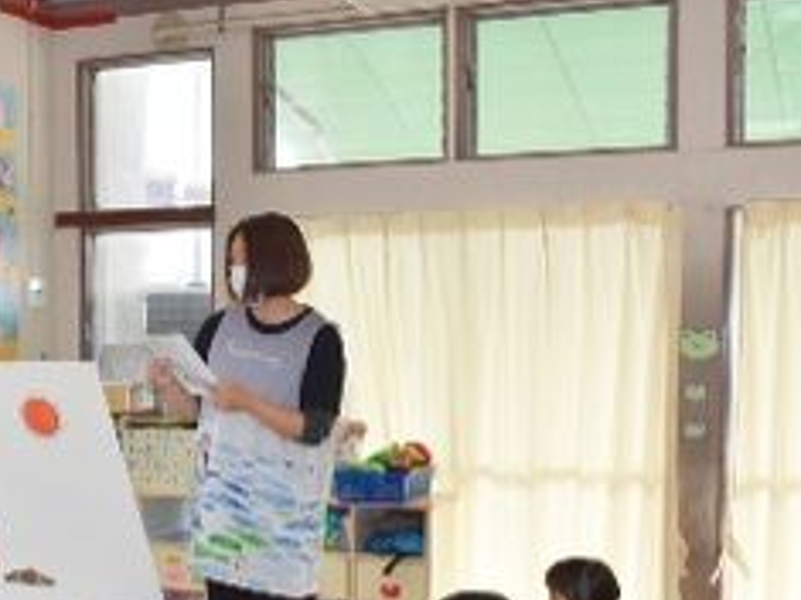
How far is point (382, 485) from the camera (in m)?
5.53
